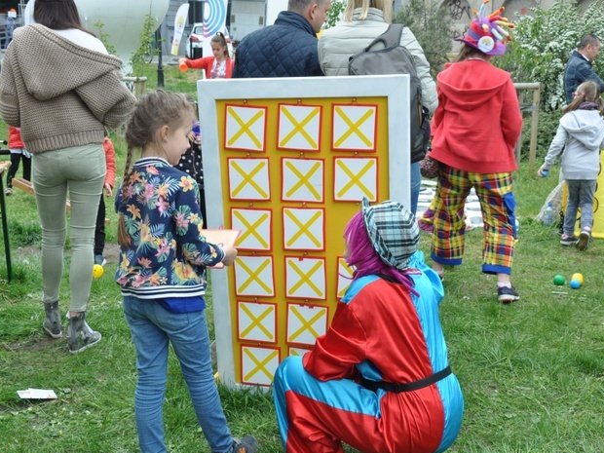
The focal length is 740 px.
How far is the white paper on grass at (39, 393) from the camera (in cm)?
373.6
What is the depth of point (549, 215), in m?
7.37
